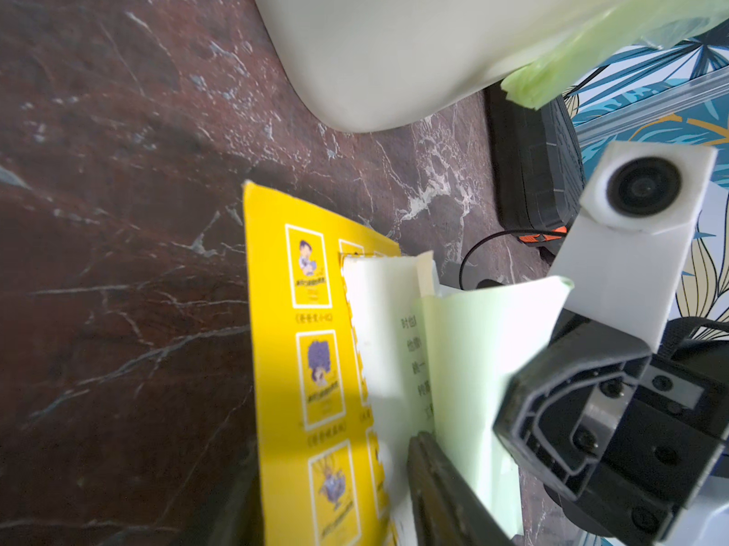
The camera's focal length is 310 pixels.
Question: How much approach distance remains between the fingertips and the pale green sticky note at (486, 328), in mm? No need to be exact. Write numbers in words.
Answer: Seven millimetres

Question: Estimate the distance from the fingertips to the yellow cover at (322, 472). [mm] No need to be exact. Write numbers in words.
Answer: Twenty-five millimetres

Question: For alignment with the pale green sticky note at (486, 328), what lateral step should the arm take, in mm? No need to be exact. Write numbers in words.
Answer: Right forty-one millimetres

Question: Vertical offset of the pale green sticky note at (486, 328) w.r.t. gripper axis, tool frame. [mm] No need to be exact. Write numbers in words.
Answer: Up thirty-six millimetres

